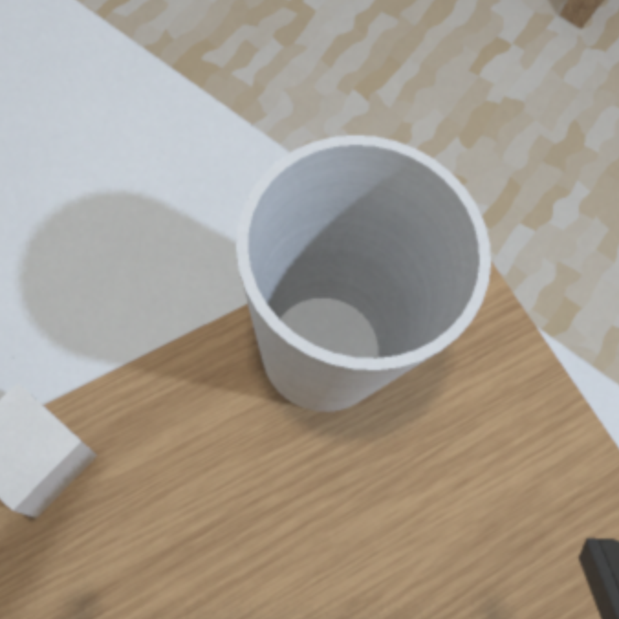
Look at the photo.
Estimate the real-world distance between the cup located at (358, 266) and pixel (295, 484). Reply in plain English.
The actual distance between the cup located at (358, 266) and pixel (295, 484) is close to 8.3 centimetres.
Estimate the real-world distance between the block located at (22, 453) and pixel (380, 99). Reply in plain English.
The actual distance between the block located at (22, 453) and pixel (380, 99) is close to 117.5 centimetres.
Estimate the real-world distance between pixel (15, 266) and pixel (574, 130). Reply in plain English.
The actual distance between pixel (15, 266) and pixel (574, 130) is close to 123.0 centimetres.
